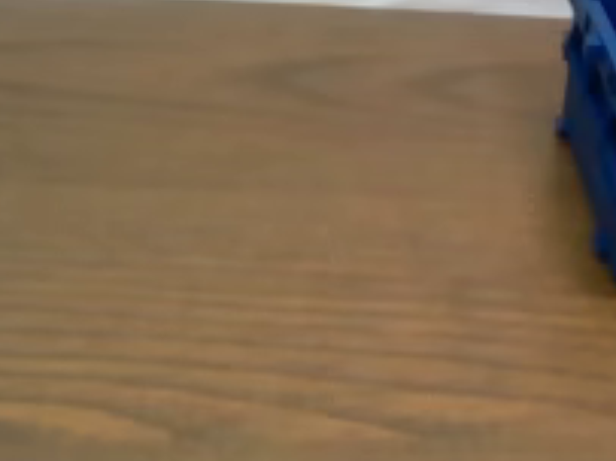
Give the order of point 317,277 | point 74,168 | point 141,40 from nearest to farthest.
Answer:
point 317,277, point 74,168, point 141,40

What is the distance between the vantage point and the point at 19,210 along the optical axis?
0.43 m

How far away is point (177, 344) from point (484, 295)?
0.12 metres

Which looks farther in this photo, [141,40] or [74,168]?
[141,40]

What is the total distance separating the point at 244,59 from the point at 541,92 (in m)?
0.16

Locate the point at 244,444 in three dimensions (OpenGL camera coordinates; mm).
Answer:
(-18, -68, -327)

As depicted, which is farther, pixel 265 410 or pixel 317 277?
pixel 317 277

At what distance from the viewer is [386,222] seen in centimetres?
42.6

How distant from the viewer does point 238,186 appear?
0.45 metres

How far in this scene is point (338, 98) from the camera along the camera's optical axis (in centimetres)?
51.7

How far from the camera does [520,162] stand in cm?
46.5

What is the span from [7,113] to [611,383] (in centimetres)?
31.6

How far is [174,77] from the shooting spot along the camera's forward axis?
53.5 centimetres

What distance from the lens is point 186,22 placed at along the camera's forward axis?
0.59 meters

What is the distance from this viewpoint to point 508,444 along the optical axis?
32.1 centimetres

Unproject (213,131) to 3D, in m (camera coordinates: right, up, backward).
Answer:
(-0.043, 0.048, -0.490)

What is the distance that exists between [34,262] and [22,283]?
0.043 feet

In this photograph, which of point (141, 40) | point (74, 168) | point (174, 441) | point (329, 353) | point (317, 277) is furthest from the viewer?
point (141, 40)

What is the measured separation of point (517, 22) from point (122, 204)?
0.29 meters

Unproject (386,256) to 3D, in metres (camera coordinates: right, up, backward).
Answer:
(0.034, -0.011, -0.407)

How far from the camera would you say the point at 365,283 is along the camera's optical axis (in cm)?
39.2

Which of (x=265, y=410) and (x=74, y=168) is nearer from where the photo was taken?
(x=265, y=410)

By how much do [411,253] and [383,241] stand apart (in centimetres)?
1.3
